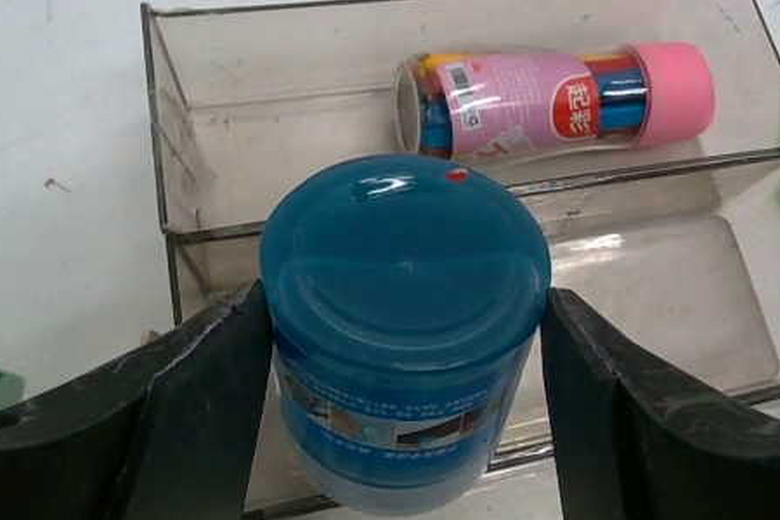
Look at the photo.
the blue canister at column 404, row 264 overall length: 8.4 centimetres
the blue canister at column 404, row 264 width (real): 5.3 centimetres
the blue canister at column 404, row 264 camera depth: 13.8 centimetres
